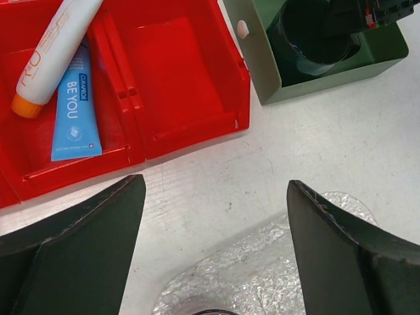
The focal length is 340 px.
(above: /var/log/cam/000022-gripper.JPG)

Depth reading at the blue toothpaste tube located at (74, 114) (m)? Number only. 0.33
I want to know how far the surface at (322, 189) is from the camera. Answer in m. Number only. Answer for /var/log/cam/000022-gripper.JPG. 0.41
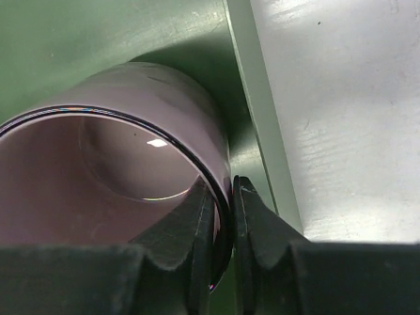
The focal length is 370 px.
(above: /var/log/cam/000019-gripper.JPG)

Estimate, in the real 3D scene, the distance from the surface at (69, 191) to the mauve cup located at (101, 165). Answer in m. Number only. 0.02
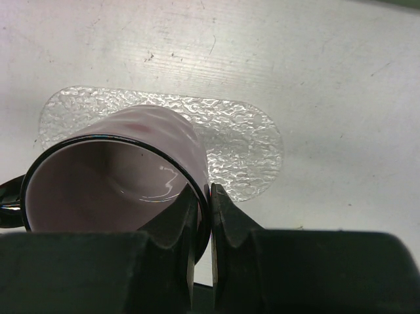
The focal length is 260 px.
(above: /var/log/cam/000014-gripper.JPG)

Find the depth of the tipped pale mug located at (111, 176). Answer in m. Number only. 0.18
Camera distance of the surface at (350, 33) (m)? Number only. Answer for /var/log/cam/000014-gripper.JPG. 0.26
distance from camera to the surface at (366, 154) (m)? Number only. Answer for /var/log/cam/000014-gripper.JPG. 0.28
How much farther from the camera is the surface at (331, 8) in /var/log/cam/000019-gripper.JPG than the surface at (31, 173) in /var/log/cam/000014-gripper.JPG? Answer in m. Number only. 0.04
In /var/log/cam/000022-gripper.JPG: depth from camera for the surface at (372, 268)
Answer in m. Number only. 0.06
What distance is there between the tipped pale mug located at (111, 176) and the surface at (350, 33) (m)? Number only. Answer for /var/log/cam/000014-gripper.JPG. 0.27
